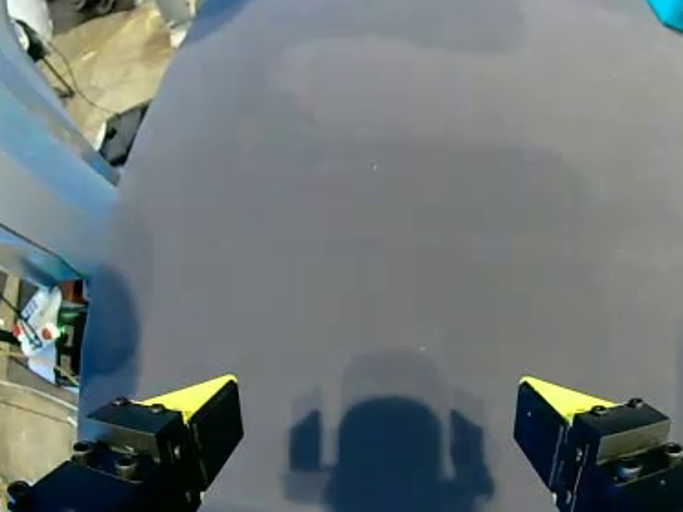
Seen from the camera, pixel (241, 388) lies at a depth of 25.8 centimeters.
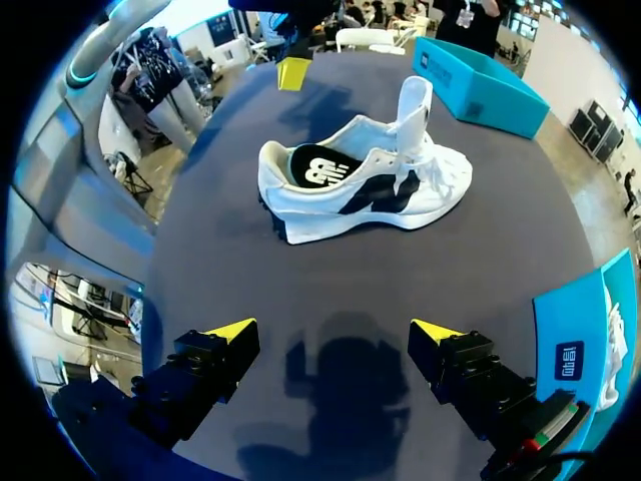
Seen from the camera, pixel (342, 147) lies at a depth of 22.5 centimeters.
